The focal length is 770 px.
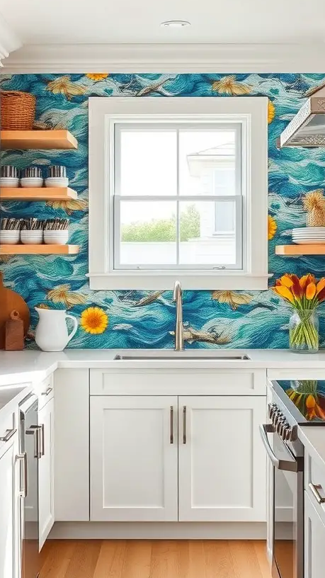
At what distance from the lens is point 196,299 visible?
437 centimetres

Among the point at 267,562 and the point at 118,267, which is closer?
the point at 267,562

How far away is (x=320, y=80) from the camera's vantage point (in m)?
4.32

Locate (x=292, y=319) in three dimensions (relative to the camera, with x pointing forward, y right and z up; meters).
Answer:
(4.16, 0.70, -0.16)

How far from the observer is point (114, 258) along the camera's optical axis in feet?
14.6

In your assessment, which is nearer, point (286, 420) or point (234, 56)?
point (286, 420)

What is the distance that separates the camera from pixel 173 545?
387 cm

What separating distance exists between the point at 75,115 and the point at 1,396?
209 centimetres

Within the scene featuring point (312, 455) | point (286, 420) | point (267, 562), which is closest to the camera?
point (312, 455)

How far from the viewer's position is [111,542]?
3909mm

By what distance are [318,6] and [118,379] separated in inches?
78.6

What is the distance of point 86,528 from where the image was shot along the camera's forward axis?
155 inches

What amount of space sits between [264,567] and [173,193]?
2.07 meters

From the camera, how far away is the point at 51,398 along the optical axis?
3764 mm

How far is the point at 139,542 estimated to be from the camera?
3915mm

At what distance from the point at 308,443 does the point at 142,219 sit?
8.39ft

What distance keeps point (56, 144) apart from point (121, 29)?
2.30ft

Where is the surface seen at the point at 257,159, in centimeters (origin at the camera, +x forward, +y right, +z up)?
(432, 53, 72)

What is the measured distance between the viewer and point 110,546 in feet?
12.6

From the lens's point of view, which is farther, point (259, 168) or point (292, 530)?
point (259, 168)

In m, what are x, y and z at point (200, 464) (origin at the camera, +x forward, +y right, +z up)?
(3.85, 0.19, -0.87)

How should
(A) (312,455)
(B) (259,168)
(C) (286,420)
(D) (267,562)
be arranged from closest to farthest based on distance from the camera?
1. (A) (312,455)
2. (C) (286,420)
3. (D) (267,562)
4. (B) (259,168)

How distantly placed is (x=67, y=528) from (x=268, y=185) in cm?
214
